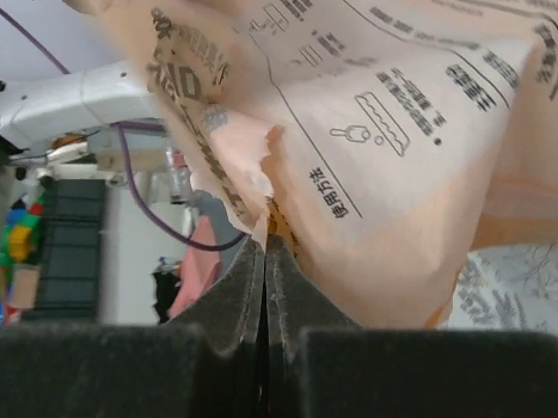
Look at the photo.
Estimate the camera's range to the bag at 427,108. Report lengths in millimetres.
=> 143 mm
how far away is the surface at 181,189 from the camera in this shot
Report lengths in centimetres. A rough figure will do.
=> 98 cm
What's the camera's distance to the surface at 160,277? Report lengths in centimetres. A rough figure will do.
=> 269 cm
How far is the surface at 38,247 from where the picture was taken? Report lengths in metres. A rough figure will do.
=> 2.71 m
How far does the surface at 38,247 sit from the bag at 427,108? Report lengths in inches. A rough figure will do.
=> 117 in
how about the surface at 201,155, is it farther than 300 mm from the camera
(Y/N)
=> N
